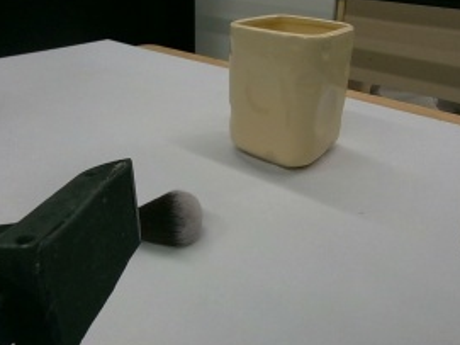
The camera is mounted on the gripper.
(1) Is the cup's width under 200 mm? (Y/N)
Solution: Y
